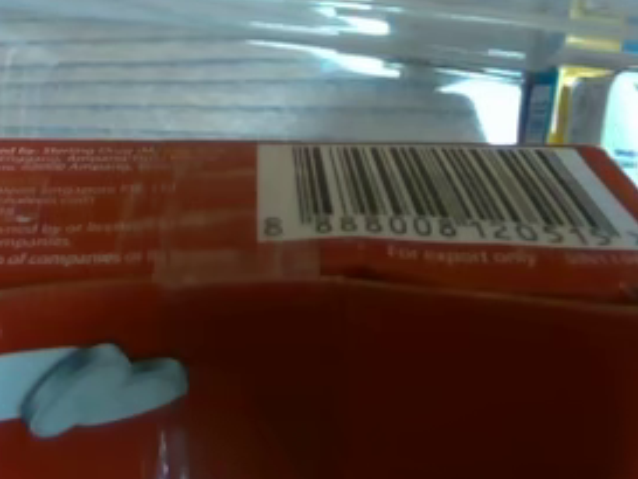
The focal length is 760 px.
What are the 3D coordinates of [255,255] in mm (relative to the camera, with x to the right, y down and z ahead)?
(-5, 1, 57)

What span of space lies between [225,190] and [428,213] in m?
0.018

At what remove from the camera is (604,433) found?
0.192ft

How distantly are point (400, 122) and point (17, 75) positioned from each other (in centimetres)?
12.3

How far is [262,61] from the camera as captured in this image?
0.738 feet

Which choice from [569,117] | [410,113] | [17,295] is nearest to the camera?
[17,295]

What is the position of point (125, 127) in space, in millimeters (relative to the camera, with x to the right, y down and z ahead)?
(-61, -35, 233)

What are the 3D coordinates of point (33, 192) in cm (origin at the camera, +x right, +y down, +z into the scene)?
(-2.5, -0.4, 6.5)

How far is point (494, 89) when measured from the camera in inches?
8.58

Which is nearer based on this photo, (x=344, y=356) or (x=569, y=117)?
(x=344, y=356)

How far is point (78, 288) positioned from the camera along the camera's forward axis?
5.3 cm

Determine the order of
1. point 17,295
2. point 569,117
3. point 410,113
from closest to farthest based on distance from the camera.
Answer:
point 17,295 → point 569,117 → point 410,113

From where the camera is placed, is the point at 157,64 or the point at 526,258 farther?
the point at 157,64

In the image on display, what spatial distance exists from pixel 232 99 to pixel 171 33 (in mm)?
28

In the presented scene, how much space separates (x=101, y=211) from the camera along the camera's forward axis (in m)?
0.062

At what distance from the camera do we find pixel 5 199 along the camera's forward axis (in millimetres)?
63

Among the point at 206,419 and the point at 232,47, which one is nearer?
the point at 206,419

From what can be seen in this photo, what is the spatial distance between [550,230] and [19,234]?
0.043 meters

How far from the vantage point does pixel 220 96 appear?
0.228 meters

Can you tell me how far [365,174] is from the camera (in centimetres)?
7.1

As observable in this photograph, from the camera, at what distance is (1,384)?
5.4 centimetres

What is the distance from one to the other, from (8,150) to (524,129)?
0.565 feet

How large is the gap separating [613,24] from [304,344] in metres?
0.188
